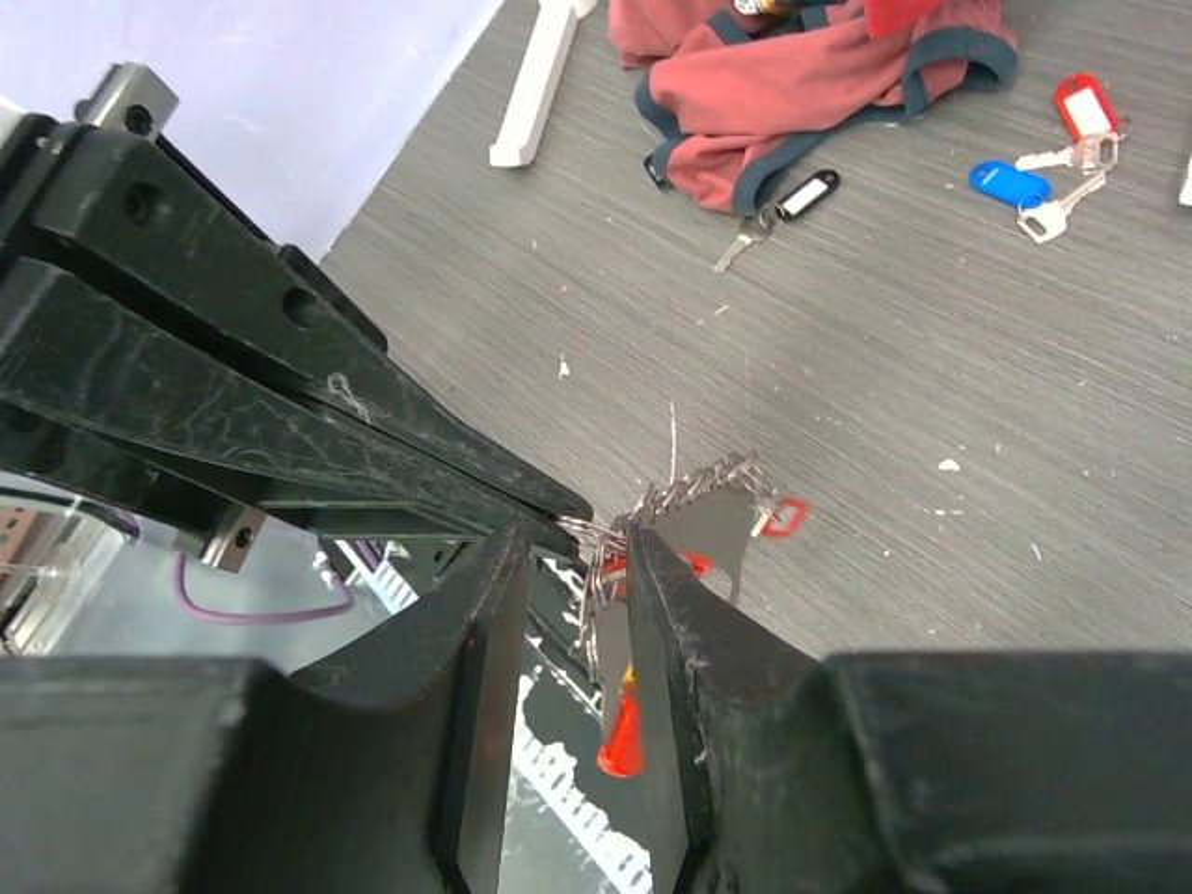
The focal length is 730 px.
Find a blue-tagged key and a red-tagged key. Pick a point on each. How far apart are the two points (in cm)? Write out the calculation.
Blue-tagged key: pixel (1025, 190), depth ≈ 43.7 cm
Red-tagged key: pixel (1083, 101), depth ≈ 43.2 cm
Difference across the image ≈ 6.0 cm
Depth difference = 43.7 - 43.2 = 0.5 cm
Total distance = √(difference across the image² + depth difference²) = √(6.0² + 0.5²) = 6.0 cm
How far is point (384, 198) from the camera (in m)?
0.71
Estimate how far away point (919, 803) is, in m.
0.03
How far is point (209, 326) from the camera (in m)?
0.14
